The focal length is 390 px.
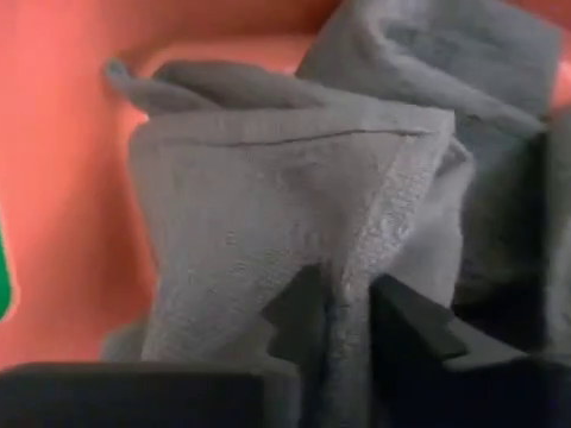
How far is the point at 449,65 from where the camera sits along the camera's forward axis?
14.1 centimetres

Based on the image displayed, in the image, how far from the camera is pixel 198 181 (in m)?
0.128

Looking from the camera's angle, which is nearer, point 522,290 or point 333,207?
point 333,207

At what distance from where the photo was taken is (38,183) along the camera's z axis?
15.6cm

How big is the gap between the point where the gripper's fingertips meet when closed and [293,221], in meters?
0.023

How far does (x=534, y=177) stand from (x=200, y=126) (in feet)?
0.414

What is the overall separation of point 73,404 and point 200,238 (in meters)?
0.084

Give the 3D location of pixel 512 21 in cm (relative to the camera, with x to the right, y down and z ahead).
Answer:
(8.4, -7.2, 13.8)

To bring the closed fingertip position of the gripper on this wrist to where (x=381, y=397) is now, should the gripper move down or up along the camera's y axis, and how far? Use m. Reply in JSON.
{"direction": "down", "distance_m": 0.021}

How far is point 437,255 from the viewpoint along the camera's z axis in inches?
4.14

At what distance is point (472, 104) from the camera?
13.6cm

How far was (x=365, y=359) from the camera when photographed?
0.086 metres

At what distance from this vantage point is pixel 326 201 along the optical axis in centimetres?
10.7

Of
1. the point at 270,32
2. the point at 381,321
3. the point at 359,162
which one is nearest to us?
the point at 381,321

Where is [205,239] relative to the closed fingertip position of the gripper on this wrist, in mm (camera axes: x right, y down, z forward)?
(-41, -12, 10)

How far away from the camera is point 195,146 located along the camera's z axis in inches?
5.31

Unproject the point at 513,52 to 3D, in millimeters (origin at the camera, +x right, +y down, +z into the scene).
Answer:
(87, -61, 141)

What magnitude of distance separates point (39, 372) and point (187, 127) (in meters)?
0.113

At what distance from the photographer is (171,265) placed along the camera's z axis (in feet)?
0.389

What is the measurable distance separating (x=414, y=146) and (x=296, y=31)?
4.22 inches

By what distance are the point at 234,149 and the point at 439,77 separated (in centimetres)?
7.6

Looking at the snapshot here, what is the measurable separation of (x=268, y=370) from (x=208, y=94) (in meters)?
0.142

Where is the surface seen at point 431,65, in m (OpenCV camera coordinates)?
(0.053, -0.054, 0.138)

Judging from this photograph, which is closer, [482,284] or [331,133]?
[331,133]

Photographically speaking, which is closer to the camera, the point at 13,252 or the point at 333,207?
the point at 333,207

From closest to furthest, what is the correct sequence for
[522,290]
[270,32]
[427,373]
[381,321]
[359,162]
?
1. [427,373]
2. [381,321]
3. [359,162]
4. [522,290]
5. [270,32]

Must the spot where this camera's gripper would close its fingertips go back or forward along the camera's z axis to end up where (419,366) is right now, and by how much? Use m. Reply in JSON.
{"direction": "back", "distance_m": 0.046}
